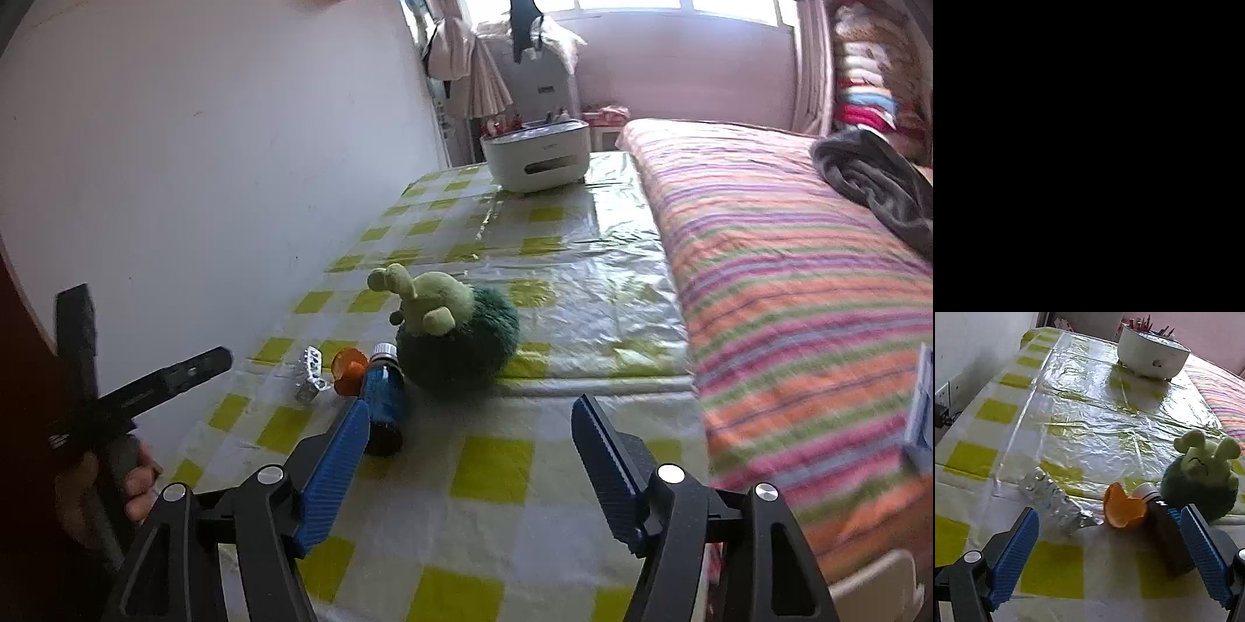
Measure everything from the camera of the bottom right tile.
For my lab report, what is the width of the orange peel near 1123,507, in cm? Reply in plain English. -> The orange peel near 1123,507 measures 4.8 centimetres across.
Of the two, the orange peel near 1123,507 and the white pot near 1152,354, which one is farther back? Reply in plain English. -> Of the orange peel near 1123,507 and the white pot near 1152,354, the more remote from the camera is the white pot.
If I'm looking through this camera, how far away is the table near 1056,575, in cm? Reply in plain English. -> From the viewpoint of this photo, the table near 1056,575 is 18.6 centimetres away.
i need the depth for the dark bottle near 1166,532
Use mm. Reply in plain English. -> The dark bottle near 1166,532 appears at a camera distance of 223 millimetres.
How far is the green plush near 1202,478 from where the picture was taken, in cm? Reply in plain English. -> From the viewpoint of this photo, the green plush near 1202,478 is 24.9 centimetres away.
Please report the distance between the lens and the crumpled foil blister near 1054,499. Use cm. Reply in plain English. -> The crumpled foil blister near 1054,499 appears at a camera distance of 22.9 centimetres.
